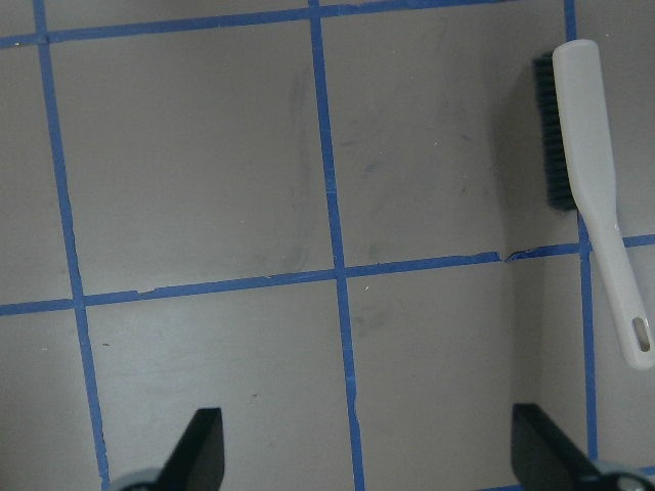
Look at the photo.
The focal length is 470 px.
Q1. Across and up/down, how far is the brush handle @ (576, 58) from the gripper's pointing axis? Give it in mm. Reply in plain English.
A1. Move 191 mm right and 191 mm up.

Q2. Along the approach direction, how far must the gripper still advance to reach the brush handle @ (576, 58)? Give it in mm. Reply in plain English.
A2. Around 247 mm forward.

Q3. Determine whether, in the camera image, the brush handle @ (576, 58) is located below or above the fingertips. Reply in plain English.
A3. In the camera image, the brush handle @ (576, 58) is above the fingertips.

